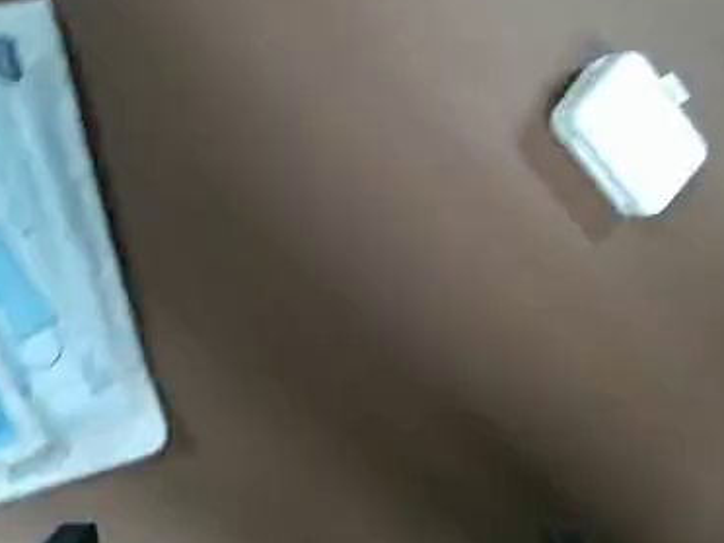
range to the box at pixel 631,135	537 mm
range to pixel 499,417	530 mm
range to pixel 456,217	517 mm
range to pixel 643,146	541 mm
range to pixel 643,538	589 mm
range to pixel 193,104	438 mm
